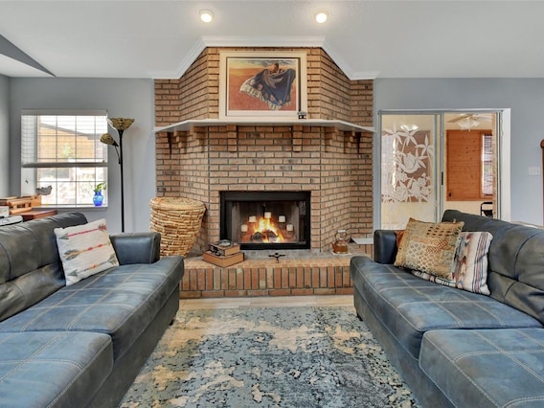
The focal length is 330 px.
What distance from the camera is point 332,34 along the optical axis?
10.9 feet

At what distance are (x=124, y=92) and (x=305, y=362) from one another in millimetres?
3791

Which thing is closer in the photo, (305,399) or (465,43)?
(305,399)

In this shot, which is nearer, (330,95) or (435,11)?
(435,11)

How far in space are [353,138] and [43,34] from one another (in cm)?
340

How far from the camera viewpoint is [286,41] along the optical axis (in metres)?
3.38

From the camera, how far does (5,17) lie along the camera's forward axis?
10.1 feet

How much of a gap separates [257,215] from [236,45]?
1.79m

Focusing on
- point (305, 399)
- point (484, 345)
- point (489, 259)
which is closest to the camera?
point (484, 345)

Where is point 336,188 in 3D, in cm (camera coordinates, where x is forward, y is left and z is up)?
(379, -74, 18)

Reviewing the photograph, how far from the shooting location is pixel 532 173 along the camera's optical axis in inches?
164

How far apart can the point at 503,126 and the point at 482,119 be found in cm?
214

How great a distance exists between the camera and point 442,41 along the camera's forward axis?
340 centimetres

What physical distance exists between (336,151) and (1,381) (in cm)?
331

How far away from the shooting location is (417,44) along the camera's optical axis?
11.3 ft

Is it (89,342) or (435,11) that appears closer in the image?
(89,342)

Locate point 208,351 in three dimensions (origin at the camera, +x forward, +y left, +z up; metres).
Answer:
(2.05, 0.39, -0.90)

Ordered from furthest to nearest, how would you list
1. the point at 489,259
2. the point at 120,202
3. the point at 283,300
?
1. the point at 120,202
2. the point at 283,300
3. the point at 489,259

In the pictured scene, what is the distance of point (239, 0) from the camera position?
9.46 ft

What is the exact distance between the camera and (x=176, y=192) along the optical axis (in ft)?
13.6

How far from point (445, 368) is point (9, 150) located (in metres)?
5.00

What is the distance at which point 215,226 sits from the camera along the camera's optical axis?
3.55m

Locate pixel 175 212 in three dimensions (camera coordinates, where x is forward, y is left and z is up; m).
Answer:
(3.22, 0.92, -0.08)
